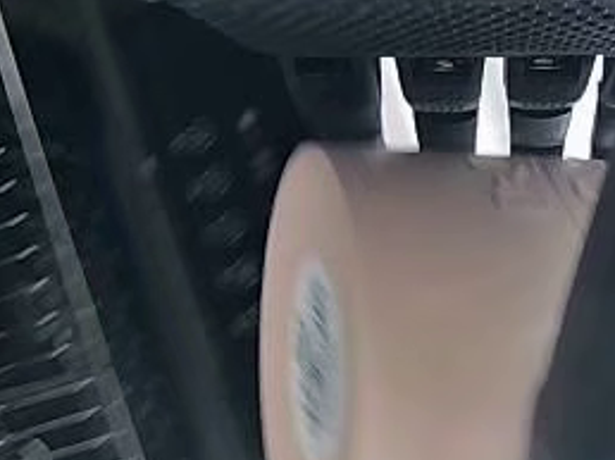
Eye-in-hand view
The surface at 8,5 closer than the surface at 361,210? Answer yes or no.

No.

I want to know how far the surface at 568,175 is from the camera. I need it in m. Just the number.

0.114

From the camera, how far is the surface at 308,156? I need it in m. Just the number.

0.134

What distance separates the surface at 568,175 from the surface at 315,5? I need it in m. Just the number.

0.052

